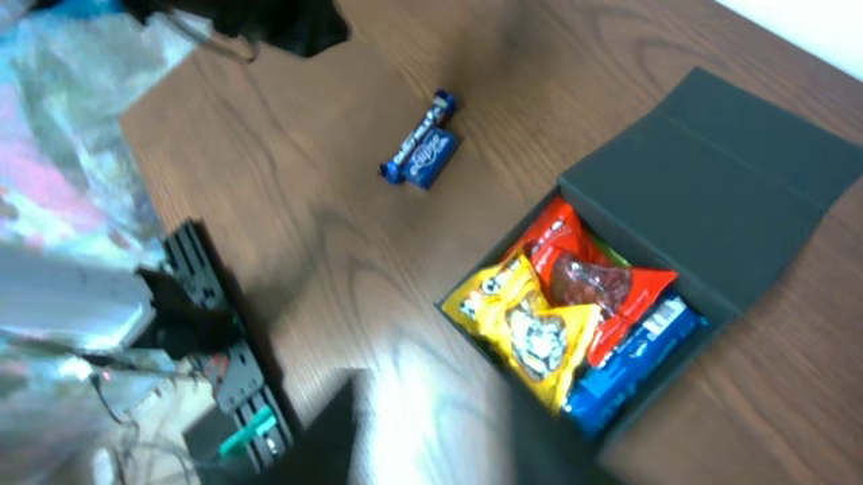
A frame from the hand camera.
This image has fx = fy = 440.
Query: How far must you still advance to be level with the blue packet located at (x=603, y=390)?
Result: 9 in forward.
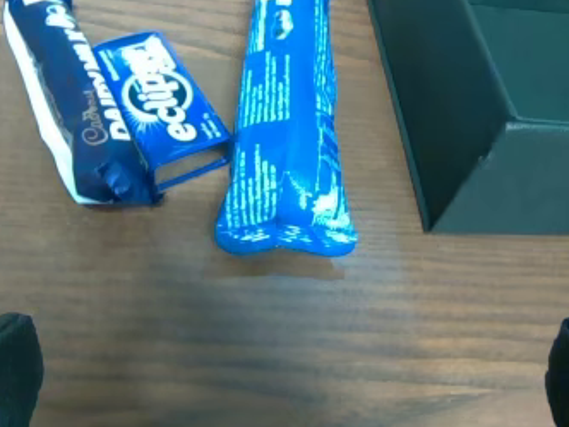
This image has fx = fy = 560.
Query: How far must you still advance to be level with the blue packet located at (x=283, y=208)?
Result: 5 in forward.
